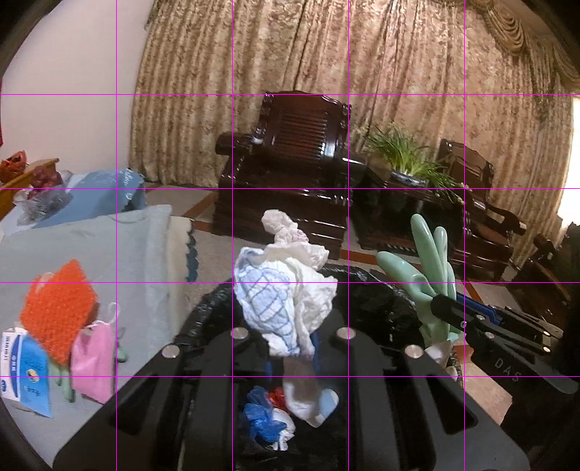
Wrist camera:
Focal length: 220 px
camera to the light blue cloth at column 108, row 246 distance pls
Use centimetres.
30.4 centimetres
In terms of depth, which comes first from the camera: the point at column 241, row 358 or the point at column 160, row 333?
The point at column 241, row 358
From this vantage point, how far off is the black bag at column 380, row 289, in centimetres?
31.1 centimetres
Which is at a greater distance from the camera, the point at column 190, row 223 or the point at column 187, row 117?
The point at column 187, row 117
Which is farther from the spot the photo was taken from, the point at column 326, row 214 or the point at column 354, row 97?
The point at column 354, row 97
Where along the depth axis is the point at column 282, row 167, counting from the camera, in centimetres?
165.6 centimetres
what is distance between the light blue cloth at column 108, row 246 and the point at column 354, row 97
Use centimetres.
193.7 centimetres
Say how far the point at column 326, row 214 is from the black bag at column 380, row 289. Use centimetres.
93.1 centimetres
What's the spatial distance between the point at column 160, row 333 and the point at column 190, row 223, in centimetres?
33.7 centimetres
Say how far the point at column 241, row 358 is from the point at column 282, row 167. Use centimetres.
169.1 centimetres
